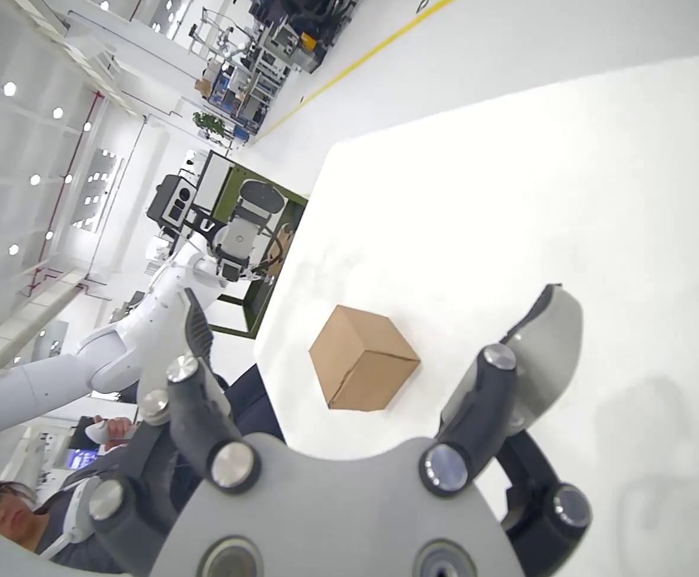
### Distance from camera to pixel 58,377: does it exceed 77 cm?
nope

